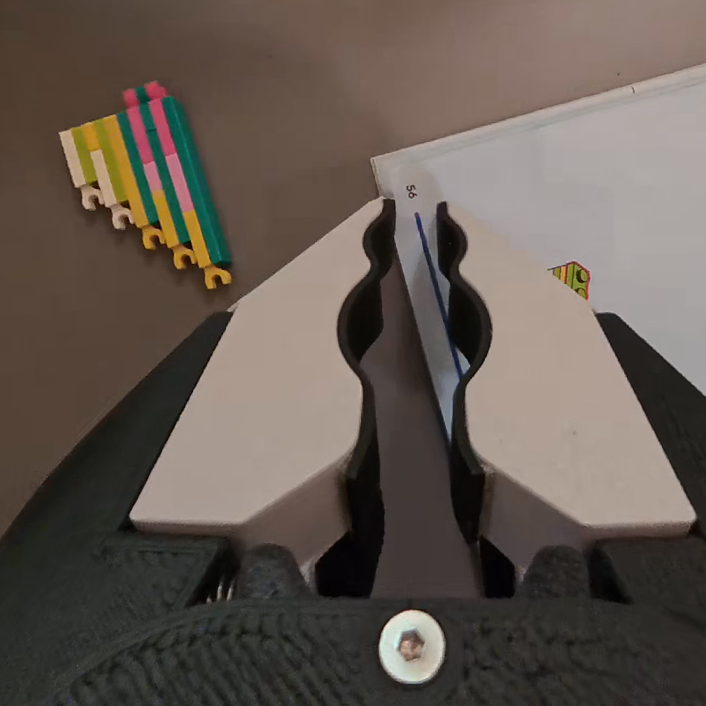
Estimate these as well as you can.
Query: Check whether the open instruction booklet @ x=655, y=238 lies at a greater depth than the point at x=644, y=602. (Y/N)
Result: Y
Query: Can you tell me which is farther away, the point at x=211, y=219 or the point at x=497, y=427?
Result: The point at x=211, y=219.
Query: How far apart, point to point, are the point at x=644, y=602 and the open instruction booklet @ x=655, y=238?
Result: Roughly 113 mm.
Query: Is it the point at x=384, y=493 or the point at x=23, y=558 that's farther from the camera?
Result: That's the point at x=384, y=493.
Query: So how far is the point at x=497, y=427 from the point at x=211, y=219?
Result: ~108 mm
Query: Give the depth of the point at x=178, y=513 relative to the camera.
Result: The depth is 72 mm.
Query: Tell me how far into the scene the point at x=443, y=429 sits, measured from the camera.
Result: Depth: 157 mm.
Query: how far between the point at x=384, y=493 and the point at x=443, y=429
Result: ~23 mm
